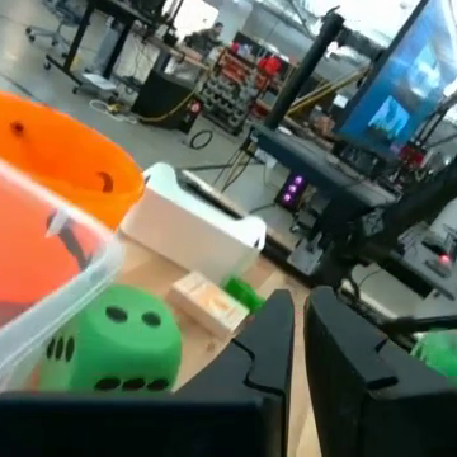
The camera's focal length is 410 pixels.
From the wrist camera's point of view, how high or low is the green die relative to the gripper's aim? (in cm) Positive means up.
-10.9

How far does the hand have to reach forward to get level with the green die? (in cm)
12.9

How far do the fingertips need to slide left or right to match up with the green die? (in cm) Positive means right.
-10.6

